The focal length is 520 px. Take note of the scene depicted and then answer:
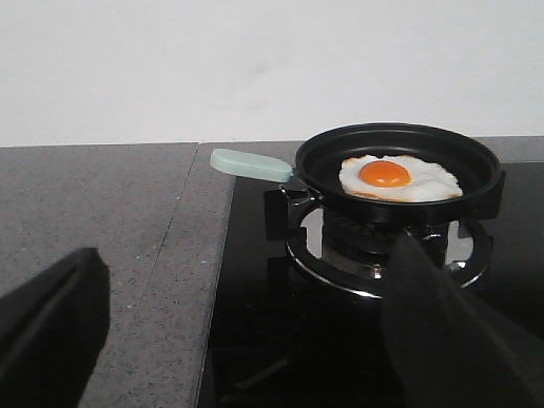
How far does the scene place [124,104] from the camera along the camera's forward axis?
70.9 centimetres

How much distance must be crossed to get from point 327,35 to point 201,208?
28.6 cm

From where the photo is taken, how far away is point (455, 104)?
2.324 feet

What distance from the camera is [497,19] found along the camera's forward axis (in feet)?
2.132

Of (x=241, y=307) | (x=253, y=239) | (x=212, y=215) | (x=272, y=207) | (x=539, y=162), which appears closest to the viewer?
(x=241, y=307)

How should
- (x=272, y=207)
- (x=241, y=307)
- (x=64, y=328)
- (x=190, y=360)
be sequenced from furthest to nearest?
(x=272, y=207) → (x=241, y=307) → (x=190, y=360) → (x=64, y=328)

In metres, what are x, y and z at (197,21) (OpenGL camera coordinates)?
(-0.096, 0.234, -0.651)

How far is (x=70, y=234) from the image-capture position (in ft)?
1.705

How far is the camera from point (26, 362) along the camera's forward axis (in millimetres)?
82

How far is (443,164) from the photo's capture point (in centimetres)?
48.8

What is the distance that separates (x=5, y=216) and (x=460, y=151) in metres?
0.470

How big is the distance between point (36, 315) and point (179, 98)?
2.119 ft

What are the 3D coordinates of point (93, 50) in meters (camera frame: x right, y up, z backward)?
(-0.236, 0.203, -0.669)

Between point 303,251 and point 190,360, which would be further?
point 303,251

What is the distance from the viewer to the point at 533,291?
42.0cm

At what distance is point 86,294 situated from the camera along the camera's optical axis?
0.103 metres

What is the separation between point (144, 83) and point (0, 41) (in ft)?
0.628

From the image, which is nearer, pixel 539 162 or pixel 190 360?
pixel 190 360

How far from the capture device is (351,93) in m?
0.701

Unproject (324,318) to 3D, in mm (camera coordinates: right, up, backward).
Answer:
(39, -86, -396)

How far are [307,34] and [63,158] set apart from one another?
36.6cm

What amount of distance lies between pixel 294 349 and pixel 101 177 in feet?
1.234

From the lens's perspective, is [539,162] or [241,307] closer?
[241,307]
